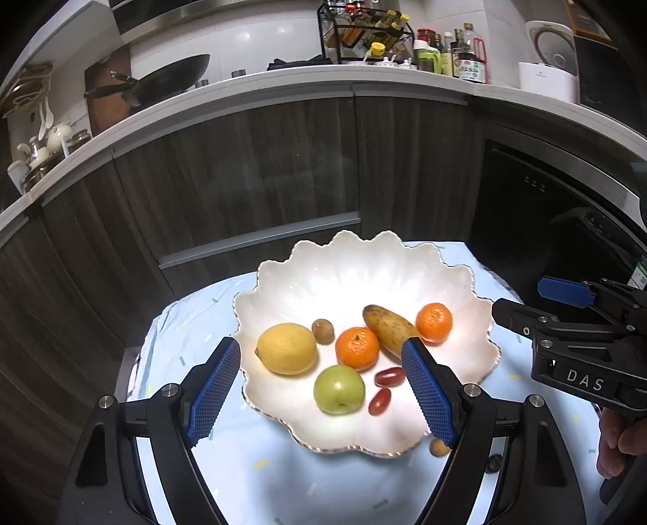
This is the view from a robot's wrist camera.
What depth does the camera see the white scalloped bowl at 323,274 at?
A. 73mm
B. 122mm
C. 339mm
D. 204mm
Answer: C.
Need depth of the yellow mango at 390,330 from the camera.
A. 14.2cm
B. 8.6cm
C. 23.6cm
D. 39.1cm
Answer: C.
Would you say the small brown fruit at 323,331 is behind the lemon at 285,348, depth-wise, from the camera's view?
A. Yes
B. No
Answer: A.
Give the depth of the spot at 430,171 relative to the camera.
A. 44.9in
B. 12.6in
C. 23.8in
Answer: C.
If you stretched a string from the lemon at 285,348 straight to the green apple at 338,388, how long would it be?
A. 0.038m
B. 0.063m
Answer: B.
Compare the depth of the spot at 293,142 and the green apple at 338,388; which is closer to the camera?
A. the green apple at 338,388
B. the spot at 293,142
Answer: A.
